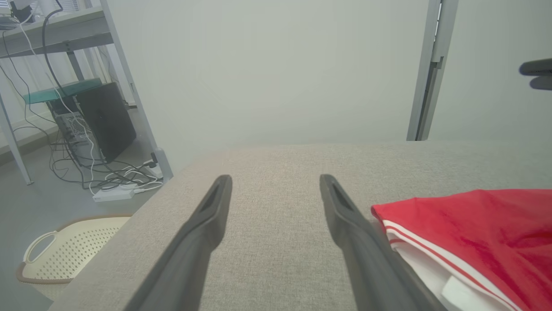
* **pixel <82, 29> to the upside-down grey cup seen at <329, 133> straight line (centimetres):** Upside-down grey cup not found
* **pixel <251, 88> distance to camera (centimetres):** 70.7
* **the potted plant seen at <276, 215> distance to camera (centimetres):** Not in the image
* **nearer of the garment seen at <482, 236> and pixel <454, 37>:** garment seen at <482, 236>
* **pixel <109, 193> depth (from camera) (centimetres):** 109.3
